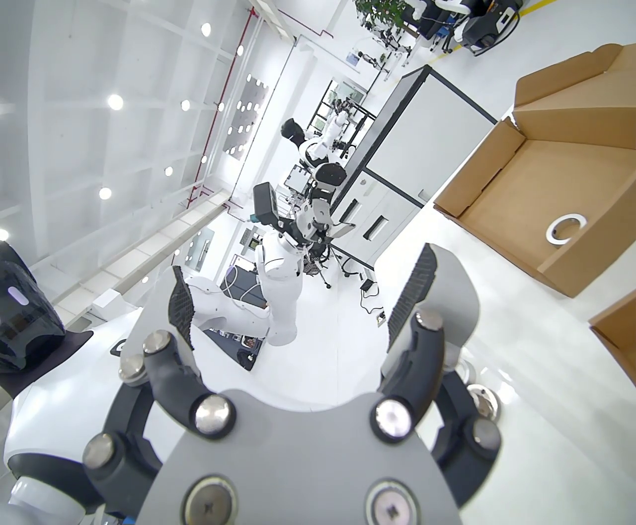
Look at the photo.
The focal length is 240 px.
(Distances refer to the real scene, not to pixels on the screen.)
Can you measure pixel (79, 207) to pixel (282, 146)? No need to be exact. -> about 4.22 meters
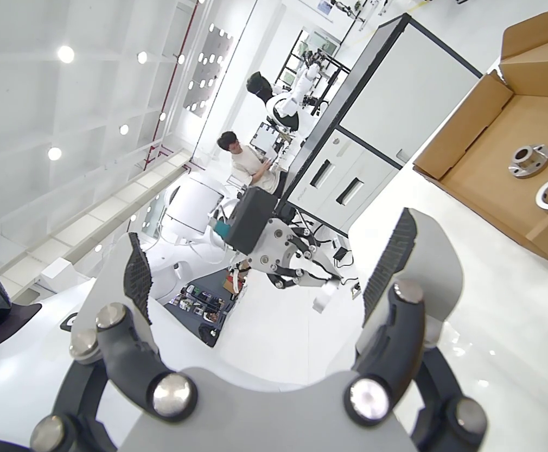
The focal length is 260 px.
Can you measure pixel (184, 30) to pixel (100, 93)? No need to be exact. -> about 2.47 meters
